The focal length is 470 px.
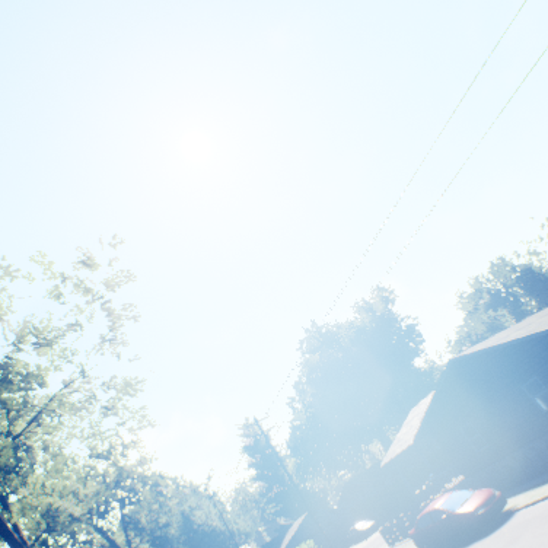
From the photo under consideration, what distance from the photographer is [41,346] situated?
2149cm

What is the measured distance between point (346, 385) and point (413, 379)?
11.5 m

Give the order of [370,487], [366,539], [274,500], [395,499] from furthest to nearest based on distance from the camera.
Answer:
[274,500] → [370,487] → [395,499] → [366,539]

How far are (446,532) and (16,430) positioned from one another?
21097mm

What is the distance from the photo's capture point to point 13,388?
18128 millimetres

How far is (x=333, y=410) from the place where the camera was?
72.4m

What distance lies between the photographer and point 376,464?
69.0 meters

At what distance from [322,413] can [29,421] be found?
58.9 meters

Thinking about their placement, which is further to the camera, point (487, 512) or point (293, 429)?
point (293, 429)

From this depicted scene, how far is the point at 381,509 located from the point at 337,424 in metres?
18.1

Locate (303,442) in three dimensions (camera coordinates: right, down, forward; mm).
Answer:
(5144, 28105, 73267)

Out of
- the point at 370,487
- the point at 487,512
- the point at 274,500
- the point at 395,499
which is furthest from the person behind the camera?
the point at 274,500

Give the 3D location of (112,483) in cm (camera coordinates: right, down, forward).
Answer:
(-1674, 2239, 4819)

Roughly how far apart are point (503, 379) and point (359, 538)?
3309 centimetres

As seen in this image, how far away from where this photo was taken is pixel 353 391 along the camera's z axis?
75067 millimetres

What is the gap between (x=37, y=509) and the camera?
1033 inches

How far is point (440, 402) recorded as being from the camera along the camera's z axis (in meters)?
25.3

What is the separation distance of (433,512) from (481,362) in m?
8.33

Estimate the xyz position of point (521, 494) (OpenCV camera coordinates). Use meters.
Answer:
(10.05, 9.01, 17.01)

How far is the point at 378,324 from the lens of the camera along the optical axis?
7759cm

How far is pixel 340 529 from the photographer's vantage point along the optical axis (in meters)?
51.9

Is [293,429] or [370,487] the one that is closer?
[370,487]
